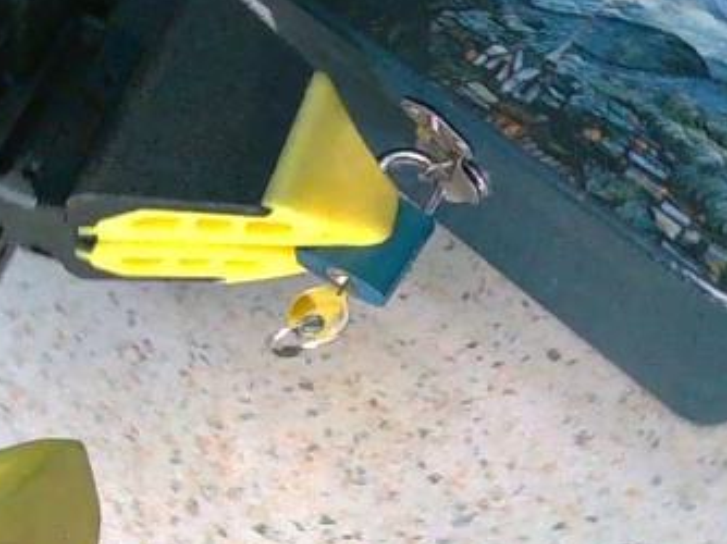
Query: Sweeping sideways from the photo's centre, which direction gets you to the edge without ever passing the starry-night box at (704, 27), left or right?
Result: left
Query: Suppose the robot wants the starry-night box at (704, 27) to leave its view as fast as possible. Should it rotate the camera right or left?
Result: left
